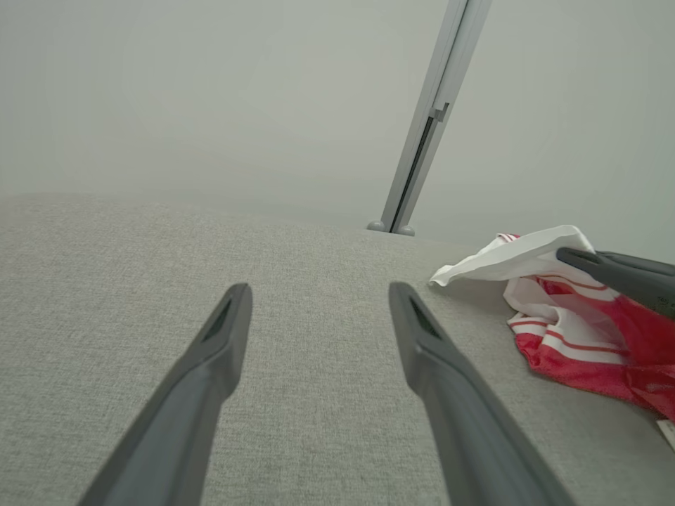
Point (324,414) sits 7.7 in from the camera.
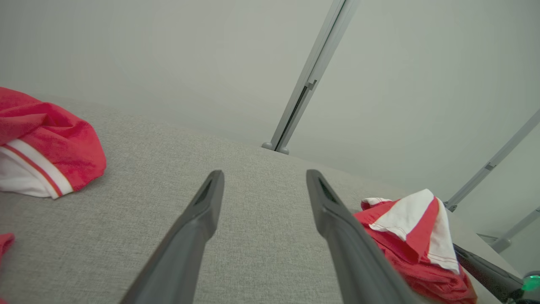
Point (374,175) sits 36.8 in from the camera.
